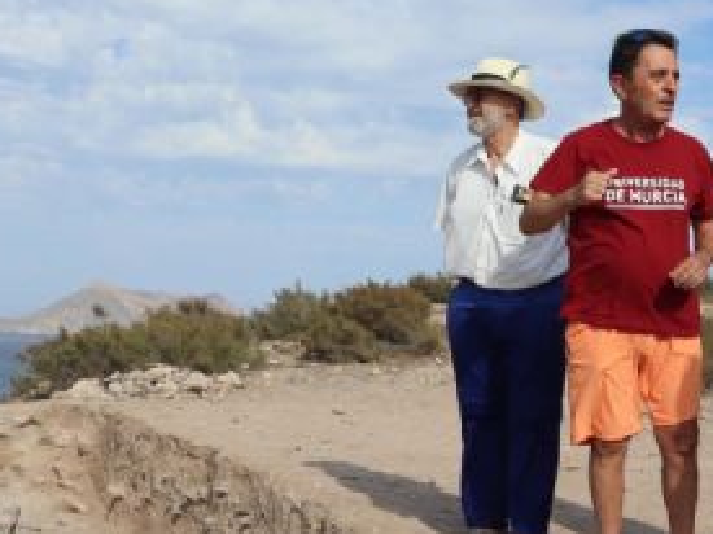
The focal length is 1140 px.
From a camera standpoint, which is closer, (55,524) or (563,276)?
(563,276)

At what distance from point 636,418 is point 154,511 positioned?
16.2 ft

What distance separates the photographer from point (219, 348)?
1376 centimetres

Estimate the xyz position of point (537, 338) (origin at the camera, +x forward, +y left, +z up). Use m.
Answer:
(4.99, -0.80, -0.31)

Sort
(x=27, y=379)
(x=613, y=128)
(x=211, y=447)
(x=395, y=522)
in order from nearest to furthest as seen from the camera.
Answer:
(x=613, y=128), (x=395, y=522), (x=211, y=447), (x=27, y=379)

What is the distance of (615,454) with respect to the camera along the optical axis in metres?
4.33

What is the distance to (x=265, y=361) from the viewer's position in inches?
554

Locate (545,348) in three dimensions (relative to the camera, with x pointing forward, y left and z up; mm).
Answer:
(5001, -838, -361)

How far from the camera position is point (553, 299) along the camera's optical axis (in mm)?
5020

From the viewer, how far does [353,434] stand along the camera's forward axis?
29.5 ft

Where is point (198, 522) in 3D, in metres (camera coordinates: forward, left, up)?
(7.59, 1.04, -1.69)

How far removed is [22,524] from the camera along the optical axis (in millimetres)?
8622

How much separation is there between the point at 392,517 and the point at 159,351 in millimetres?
8417

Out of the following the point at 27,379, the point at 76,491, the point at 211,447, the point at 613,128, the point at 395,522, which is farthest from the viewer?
the point at 27,379

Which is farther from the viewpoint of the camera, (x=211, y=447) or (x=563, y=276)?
(x=211, y=447)

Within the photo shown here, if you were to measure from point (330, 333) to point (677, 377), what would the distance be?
34.2 ft

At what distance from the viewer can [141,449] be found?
28.8 ft

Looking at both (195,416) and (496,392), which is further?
(195,416)

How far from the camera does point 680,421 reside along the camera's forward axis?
4321 mm

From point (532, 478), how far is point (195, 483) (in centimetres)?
340

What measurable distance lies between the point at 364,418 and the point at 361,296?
592cm

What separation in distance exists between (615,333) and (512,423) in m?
0.92

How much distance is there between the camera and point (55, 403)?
32.9ft
